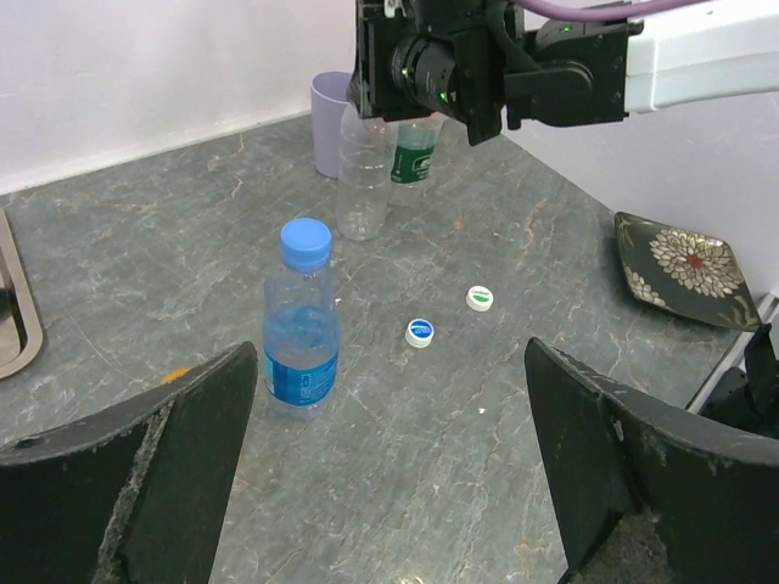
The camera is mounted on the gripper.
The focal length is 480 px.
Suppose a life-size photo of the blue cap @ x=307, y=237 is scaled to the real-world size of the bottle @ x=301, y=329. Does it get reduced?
No.

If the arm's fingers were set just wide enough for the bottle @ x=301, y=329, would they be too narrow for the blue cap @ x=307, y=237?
No.

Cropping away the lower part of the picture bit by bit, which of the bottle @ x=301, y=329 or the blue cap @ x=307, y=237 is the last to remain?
The blue cap.

